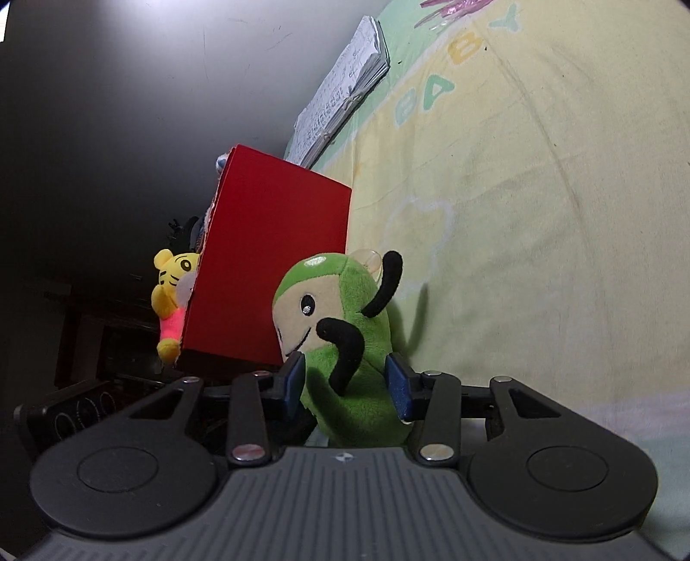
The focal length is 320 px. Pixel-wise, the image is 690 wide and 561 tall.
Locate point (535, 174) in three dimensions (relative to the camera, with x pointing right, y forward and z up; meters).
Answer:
(0.097, 0.138, 0.054)

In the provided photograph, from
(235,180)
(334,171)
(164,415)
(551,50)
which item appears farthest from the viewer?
(334,171)

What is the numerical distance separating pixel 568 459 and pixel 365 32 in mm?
563

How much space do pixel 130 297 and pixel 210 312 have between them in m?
2.403

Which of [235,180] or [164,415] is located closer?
[164,415]

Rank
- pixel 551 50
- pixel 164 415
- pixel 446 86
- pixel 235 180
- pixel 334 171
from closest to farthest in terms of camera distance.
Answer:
pixel 164 415, pixel 551 50, pixel 446 86, pixel 235 180, pixel 334 171

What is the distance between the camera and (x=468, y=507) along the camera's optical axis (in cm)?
4.1

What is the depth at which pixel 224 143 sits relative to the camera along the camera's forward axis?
2.427 ft

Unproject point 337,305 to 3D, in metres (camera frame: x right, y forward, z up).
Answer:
(-0.004, 0.159, -0.012)

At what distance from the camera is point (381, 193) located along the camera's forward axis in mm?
273

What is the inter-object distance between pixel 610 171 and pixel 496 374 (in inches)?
4.26

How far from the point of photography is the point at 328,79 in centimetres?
51.0

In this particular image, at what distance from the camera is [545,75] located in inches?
5.23

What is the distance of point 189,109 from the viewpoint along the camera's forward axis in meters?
0.623

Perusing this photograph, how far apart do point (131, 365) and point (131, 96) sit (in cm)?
374.7

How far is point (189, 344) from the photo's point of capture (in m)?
0.205

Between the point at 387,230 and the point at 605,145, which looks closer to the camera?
the point at 605,145

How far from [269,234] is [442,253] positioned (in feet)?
0.477

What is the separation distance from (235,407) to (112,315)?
2.776m

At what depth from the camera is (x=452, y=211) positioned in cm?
18.9

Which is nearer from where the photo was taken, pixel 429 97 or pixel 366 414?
pixel 366 414

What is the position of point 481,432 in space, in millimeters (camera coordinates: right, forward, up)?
(60, 123, -68)

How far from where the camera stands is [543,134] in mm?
135
